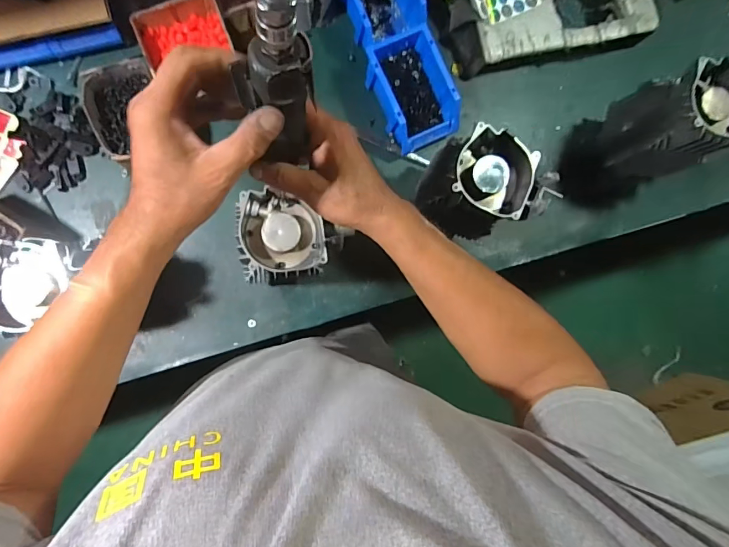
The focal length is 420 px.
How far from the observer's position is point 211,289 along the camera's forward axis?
72.4 centimetres

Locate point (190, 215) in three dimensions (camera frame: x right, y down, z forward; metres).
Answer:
(-0.128, -0.042, 0.299)

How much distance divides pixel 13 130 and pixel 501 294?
789mm

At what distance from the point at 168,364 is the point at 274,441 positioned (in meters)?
0.53

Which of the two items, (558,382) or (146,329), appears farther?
(146,329)

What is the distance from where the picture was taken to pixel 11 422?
0.27 m

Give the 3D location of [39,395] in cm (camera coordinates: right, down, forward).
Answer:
(-22.7, 8.5, 27.6)

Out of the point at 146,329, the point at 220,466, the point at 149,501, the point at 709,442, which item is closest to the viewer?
the point at 149,501

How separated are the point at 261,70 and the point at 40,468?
1.043 feet

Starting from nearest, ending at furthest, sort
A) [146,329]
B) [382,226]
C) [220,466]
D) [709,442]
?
[220,466]
[382,226]
[146,329]
[709,442]

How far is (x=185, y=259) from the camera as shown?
2.332ft

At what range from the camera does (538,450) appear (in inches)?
11.63

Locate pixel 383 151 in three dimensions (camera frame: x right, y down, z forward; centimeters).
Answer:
(3.2, -22.2, 78.0)

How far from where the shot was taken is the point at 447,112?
77.3 cm

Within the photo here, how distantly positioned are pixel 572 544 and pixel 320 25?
82.4cm

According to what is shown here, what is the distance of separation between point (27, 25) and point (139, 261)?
61.3cm

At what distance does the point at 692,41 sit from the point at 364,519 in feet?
3.75

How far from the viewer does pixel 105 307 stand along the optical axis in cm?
28.9

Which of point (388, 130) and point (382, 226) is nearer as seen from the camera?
point (382, 226)

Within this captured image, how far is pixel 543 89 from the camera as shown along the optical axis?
0.86 meters

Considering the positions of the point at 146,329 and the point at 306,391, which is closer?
the point at 306,391

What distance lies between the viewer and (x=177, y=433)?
0.27m

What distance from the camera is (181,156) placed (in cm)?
27.9
